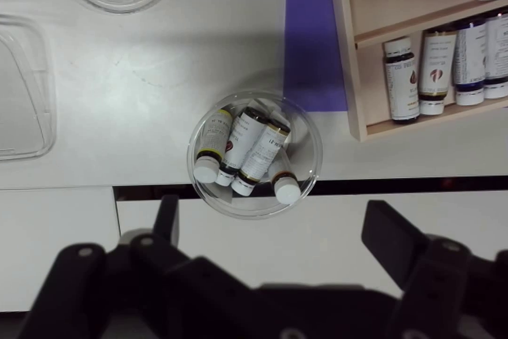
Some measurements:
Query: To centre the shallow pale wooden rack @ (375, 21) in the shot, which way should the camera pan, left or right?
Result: right
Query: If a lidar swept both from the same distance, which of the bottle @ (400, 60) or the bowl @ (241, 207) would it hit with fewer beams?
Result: the bottle
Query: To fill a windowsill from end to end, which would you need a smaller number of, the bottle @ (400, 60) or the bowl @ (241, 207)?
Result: the bowl
